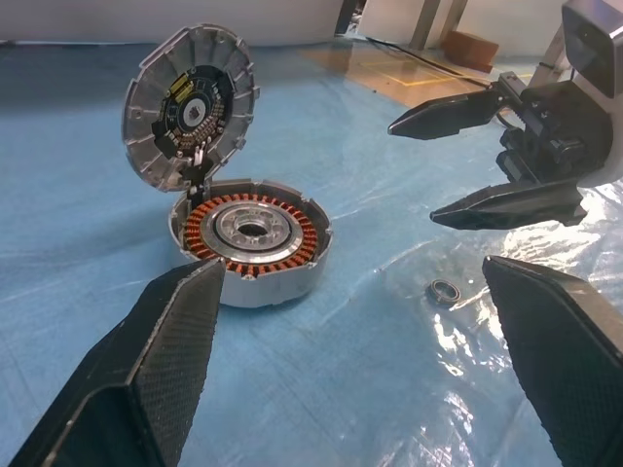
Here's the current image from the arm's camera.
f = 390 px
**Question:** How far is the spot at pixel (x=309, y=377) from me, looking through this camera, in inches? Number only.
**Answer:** 7.3

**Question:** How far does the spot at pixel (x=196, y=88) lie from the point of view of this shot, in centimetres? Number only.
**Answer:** 19.9

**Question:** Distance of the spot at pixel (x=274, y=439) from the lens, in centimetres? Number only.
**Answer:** 15.9

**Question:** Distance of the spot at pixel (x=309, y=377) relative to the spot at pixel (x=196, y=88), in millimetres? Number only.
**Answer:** 159

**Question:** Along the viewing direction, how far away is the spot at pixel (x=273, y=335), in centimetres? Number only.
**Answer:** 20.0

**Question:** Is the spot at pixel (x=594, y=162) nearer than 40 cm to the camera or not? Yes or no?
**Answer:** Yes

